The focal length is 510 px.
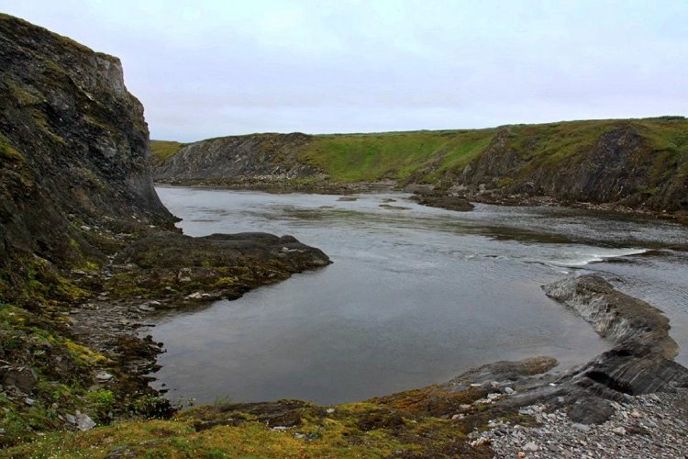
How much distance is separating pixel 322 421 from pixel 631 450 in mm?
9270

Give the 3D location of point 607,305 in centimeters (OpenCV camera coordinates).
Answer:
(1644, 472, 3209)

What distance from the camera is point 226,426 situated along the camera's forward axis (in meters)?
15.1

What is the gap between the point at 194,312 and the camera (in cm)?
3072

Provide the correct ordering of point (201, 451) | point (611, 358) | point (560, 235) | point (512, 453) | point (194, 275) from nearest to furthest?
point (201, 451)
point (512, 453)
point (611, 358)
point (194, 275)
point (560, 235)

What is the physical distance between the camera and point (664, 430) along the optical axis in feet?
54.8

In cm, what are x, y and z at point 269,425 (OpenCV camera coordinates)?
(-232, 607, 1595)

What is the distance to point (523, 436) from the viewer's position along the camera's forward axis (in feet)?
51.5

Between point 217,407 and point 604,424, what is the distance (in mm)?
12947

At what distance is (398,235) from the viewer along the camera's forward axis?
63.6m

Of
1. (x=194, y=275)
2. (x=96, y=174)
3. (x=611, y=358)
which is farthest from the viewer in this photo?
(x=96, y=174)

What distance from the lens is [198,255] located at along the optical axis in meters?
38.9

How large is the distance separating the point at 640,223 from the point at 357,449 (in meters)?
74.4

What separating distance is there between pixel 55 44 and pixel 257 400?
52.4 meters

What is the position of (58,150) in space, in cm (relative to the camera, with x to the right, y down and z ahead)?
(-2590, -719, 4666)

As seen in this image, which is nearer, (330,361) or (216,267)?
(330,361)

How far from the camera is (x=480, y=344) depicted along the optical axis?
2764 centimetres

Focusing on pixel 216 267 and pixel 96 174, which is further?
pixel 96 174

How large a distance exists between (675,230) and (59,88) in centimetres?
7500

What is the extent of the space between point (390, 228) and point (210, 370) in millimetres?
48664

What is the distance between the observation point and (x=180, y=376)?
2220cm

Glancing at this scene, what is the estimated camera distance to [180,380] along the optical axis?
71.7 ft

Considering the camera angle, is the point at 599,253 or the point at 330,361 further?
the point at 599,253
